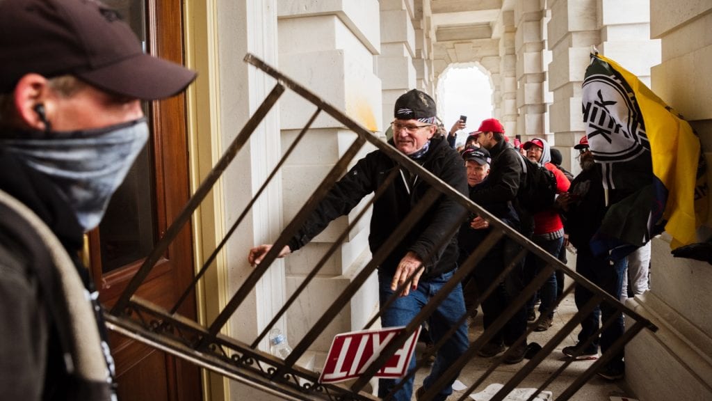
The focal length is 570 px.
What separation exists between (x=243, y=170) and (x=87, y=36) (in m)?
1.95

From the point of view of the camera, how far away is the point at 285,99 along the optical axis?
130 inches

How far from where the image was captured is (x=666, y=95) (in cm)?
311

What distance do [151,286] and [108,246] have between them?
29 centimetres

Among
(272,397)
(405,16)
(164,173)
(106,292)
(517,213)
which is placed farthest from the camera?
(405,16)

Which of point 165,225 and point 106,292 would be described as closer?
point 106,292

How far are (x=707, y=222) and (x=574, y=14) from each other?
5464 mm

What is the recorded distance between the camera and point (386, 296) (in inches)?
125

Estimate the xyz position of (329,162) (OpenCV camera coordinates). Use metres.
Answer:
(-0.16, -0.23, 3.47)

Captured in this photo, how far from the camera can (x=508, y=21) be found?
16750mm

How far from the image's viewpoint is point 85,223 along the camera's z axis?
3.26ft

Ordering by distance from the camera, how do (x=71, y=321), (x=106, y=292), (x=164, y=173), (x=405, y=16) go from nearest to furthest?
(x=71, y=321) < (x=106, y=292) < (x=164, y=173) < (x=405, y=16)

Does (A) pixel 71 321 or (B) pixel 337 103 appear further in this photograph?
(B) pixel 337 103

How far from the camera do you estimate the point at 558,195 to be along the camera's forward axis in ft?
15.2

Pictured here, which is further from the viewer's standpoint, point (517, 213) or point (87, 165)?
point (517, 213)

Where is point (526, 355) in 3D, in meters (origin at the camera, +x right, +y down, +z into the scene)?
(1.38, 1.25, 4.63)

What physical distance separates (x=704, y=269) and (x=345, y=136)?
82.3 inches

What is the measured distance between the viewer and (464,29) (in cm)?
2311

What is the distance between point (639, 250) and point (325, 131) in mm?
2524

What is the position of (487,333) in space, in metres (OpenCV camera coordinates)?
(0.46, 0.47, 2.01)

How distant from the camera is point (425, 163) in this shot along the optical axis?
307 centimetres

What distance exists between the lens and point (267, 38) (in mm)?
3002

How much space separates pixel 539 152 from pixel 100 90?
542 cm
